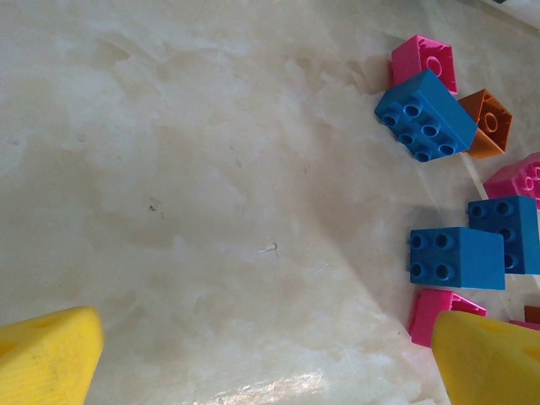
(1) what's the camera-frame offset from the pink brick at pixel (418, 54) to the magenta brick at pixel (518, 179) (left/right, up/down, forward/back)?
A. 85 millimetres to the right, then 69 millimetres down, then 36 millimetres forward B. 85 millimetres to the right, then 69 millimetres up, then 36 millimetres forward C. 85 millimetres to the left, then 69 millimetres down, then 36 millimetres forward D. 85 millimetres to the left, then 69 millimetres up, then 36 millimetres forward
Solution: A
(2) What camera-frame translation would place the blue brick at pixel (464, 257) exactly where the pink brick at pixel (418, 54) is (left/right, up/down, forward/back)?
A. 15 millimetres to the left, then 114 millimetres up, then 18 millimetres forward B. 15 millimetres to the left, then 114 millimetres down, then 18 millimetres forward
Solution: A
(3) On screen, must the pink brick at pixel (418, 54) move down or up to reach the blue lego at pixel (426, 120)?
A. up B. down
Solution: B
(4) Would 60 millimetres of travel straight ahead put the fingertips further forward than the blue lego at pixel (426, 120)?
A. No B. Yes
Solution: A
